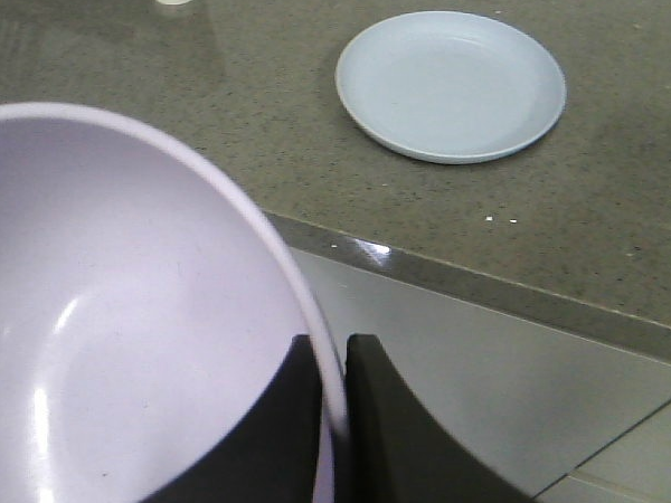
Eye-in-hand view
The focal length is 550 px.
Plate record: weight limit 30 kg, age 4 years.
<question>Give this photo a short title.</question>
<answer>Bowl Held Near a Kitchen Counter</answer>
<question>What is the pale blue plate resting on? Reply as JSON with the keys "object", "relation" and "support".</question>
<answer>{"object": "pale blue plate", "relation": "on", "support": "speckled brown countertop"}</answer>
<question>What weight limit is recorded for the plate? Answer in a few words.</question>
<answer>30 kg</answer>
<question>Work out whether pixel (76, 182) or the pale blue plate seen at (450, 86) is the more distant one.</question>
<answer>The pale blue plate seen at (450, 86) is further away.</answer>
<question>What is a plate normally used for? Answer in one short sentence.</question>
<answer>A plate is normally used for serving or eating food.</answer>
